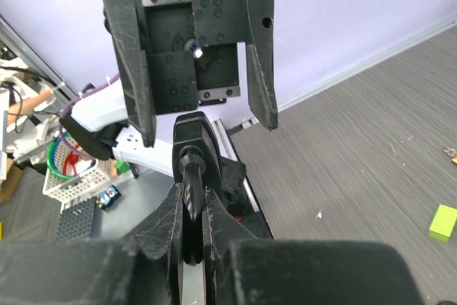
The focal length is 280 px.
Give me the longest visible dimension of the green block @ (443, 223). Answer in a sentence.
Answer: My estimate is 5.4 cm.
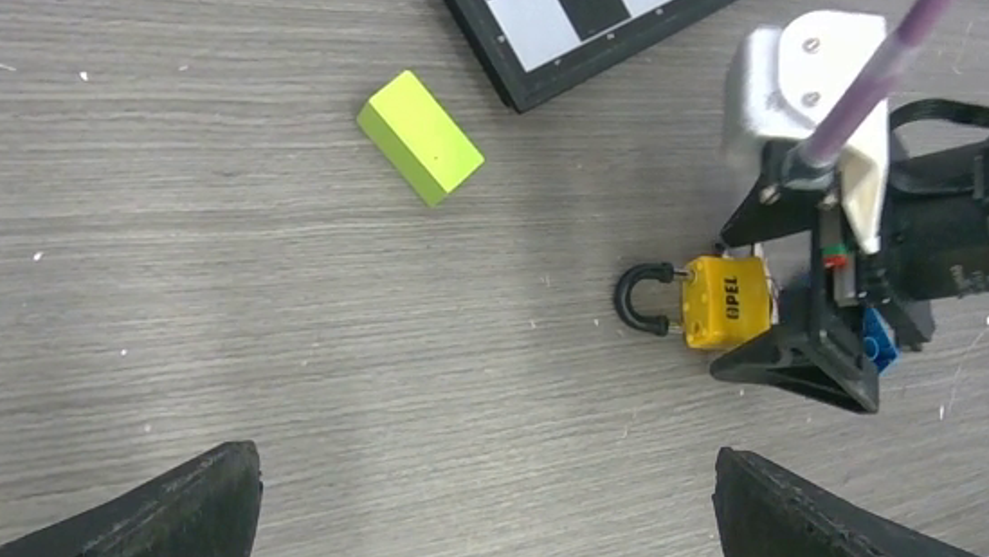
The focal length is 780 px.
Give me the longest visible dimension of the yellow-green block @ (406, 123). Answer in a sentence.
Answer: My estimate is 5.0 cm.
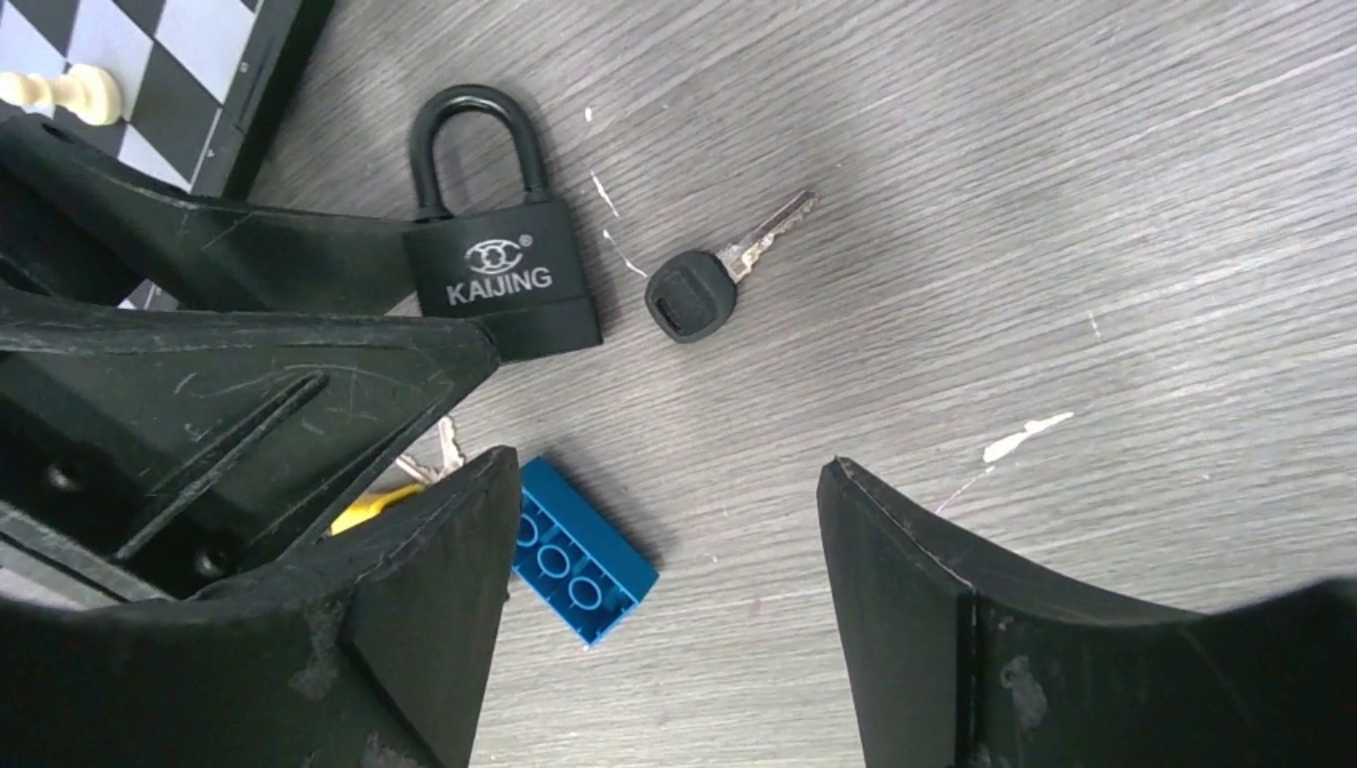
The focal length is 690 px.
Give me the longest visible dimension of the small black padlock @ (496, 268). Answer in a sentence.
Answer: My estimate is 9.2 cm.
